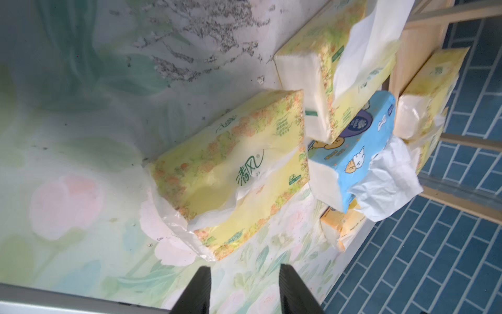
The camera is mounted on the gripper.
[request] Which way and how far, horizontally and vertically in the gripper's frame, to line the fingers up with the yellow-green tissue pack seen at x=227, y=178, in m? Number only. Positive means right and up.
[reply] [-0.012, 0.027]
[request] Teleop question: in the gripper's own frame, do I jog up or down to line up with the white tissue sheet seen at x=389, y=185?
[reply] down
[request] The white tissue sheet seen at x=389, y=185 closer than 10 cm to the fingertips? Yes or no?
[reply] No.
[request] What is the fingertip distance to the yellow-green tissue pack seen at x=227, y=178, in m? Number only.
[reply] 0.053
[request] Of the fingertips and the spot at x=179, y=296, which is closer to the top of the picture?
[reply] The fingertips.
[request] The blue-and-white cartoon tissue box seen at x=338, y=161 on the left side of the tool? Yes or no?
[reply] No.
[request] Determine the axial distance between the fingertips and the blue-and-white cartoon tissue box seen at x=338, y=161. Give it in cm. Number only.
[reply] 12.3
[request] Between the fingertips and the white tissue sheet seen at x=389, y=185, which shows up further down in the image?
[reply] The fingertips.
